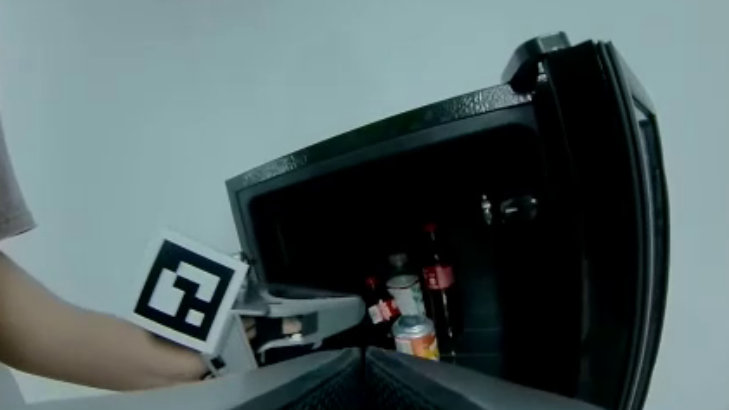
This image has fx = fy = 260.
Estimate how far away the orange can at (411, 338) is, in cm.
38.4
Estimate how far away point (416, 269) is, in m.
0.529
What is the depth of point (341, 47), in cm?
62.9
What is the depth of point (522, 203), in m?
0.218
